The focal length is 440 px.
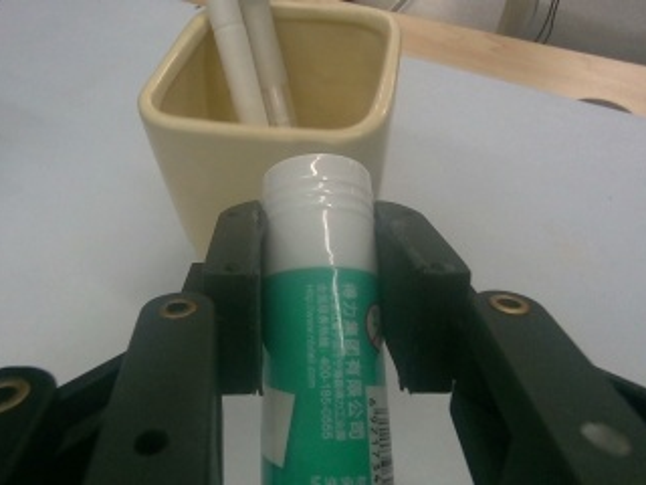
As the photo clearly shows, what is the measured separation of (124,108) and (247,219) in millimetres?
272

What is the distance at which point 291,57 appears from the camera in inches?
7.30

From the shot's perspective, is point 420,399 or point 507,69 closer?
point 420,399

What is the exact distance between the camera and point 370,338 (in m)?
0.09

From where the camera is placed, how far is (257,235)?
0.296 ft

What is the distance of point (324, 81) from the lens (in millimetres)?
191

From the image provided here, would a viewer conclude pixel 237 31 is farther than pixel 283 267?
Yes

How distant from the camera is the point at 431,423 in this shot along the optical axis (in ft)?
0.61

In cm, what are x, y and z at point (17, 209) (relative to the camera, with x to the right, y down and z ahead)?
(-18.9, -2.1, 25.4)

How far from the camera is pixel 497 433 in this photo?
67 millimetres

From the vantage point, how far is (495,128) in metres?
0.30

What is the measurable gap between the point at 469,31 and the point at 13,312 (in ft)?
1.38

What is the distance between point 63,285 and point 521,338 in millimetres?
228

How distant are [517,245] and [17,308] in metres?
0.26

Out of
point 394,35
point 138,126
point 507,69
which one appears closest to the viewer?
point 394,35

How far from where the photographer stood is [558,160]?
0.28 m

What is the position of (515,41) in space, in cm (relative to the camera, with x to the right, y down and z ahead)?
(16.8, -17.6, 39.8)

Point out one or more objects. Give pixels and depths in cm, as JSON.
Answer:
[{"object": "cream square cup", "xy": [271, 144], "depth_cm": 12.7}]
